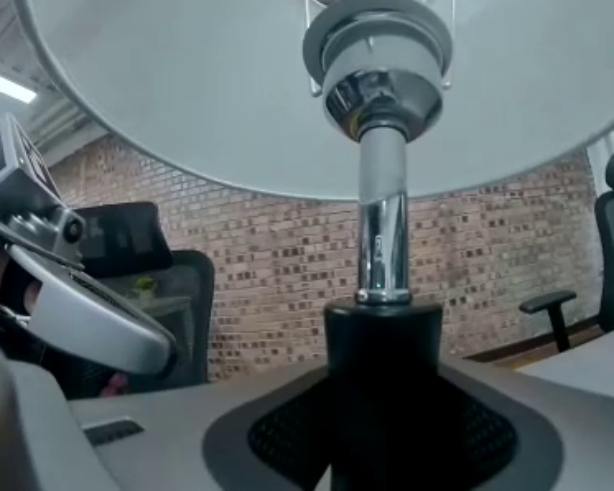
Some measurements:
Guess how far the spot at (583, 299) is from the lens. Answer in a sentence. Its depth is about 1086mm.
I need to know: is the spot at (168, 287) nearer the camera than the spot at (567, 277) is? Yes.
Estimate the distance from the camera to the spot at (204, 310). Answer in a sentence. I'd say 583mm.
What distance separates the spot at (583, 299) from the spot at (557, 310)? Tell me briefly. 1293mm or so.
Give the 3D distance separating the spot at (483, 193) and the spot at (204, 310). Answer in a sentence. I get 1665mm.
